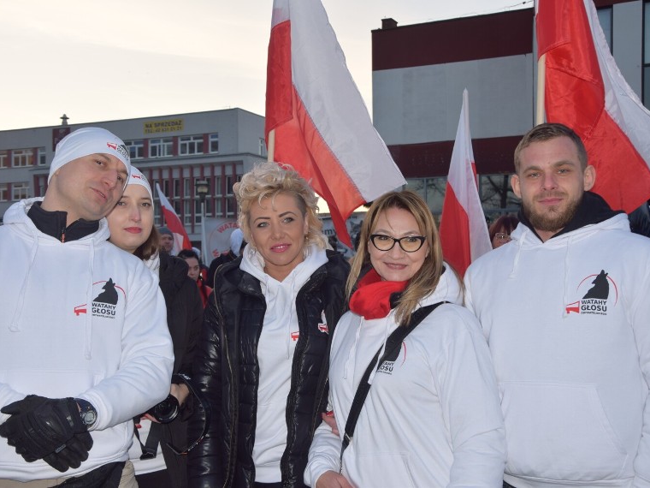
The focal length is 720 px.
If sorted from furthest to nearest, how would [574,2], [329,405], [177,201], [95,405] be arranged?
[177,201], [574,2], [329,405], [95,405]

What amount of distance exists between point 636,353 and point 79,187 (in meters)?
2.55

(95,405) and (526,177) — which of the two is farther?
(526,177)

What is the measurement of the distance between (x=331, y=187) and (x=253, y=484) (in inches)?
103

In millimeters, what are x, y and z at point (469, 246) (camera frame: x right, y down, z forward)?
(1287, 19, 6426)

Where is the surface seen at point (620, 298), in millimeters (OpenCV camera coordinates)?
(1259, 231, 3068)

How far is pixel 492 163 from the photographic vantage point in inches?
790

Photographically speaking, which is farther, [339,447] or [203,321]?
[203,321]

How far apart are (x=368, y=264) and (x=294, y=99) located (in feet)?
9.31

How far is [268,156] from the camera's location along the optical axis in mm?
5685

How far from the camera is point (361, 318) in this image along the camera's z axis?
3.27m

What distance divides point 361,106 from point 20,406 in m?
3.83

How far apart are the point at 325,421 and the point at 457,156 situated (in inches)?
157

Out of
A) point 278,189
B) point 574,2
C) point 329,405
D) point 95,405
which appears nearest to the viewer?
point 95,405

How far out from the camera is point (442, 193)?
20708 millimetres

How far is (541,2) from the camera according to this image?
538cm

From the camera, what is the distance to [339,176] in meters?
5.68

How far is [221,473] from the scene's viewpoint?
3770mm

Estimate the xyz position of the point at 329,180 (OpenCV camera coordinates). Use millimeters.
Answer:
(37, -505, 5696)

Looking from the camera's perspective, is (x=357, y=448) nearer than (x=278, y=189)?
Yes

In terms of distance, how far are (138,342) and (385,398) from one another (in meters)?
1.11

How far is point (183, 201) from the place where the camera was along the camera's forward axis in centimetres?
6892

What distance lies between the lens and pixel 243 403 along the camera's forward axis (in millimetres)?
3740
